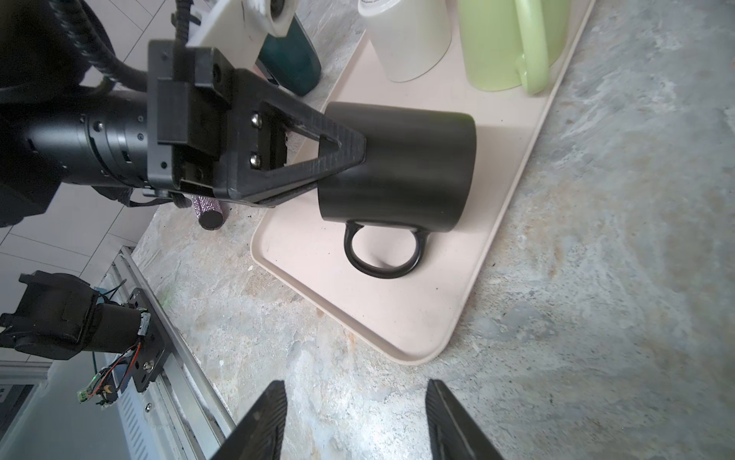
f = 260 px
1. Judged from the camera's view, is the sentence 'the light green mug @ (511, 32) is not on the gripper's right' true or false?
[A] true [B] false
B
2. If the wrist camera rolled 180 degrees about its lens axis, on which side of the light green mug @ (511, 32) would the handle @ (386, 273) appear, right or left?
[A] right [B] left
A
